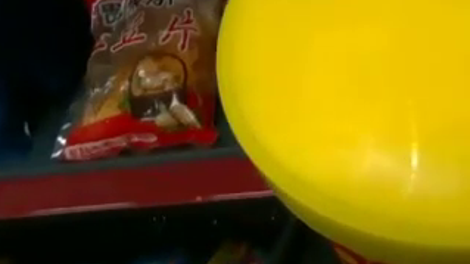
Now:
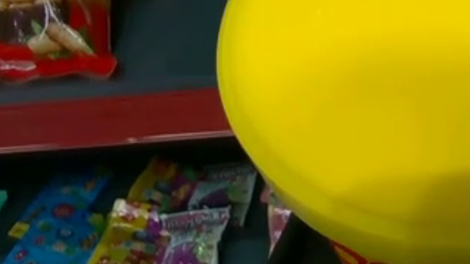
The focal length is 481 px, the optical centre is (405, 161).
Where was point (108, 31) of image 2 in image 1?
[212, 111]
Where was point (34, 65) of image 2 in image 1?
[156, 137]
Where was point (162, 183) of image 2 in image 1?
[234, 262]
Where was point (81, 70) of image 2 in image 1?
[191, 139]
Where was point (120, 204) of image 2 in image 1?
out of view
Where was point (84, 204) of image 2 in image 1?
out of view
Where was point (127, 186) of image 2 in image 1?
out of view
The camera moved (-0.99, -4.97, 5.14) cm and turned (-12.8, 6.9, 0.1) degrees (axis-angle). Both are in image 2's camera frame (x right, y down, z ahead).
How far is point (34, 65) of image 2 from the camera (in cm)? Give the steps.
In image 1: (156, 137)
Lens distortion: too large to triangulate
Depth: about 37.7 cm
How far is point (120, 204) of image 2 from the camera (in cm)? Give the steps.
In image 1: out of view, so can't triangulate
Depth: about 76.6 cm
